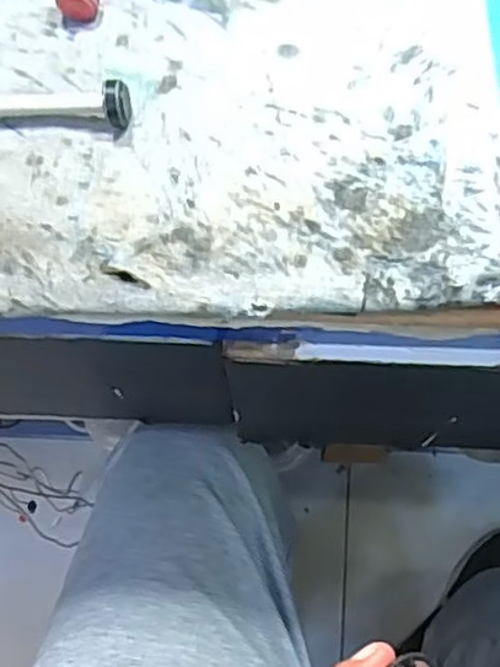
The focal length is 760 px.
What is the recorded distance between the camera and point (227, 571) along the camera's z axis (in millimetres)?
517

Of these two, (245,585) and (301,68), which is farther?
(245,585)

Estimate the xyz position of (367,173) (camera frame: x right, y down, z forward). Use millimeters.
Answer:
(50, -64, 327)

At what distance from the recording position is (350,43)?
0.349m

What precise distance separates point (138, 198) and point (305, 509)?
820mm

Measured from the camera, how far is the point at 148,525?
518mm

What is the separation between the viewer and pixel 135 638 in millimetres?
474

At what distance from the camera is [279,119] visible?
1.113 feet

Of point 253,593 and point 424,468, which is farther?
point 424,468

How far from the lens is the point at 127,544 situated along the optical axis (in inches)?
20.36

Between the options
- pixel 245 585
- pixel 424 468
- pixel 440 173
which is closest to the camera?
pixel 440 173

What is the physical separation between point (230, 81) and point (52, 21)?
8.2 cm

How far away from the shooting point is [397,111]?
0.335 meters

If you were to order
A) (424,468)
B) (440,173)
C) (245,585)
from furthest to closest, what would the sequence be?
(424,468), (245,585), (440,173)

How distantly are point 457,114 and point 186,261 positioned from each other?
128 millimetres

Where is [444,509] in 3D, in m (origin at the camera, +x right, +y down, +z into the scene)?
(0.287, 0.260, 1.081)

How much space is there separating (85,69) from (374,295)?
0.158 metres

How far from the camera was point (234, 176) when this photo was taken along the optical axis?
33.2cm

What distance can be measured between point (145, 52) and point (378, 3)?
0.339 feet

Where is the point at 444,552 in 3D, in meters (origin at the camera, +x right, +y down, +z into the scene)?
(0.291, 0.327, 1.085)

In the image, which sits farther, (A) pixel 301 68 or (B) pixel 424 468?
(B) pixel 424 468

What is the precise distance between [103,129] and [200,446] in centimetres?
27.2

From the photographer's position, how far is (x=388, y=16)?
352 millimetres
